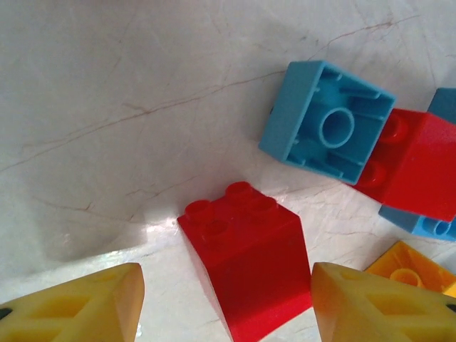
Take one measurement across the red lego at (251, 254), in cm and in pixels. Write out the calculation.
True span ≈ 4.8 cm
Opposite edges: (224, 195), (284, 322)
Span in pixels = sqrt((284 - 224)^2 + (322 - 195)^2) = 140 px
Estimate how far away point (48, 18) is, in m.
0.076
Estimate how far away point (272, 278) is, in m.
0.087
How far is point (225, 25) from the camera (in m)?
0.089
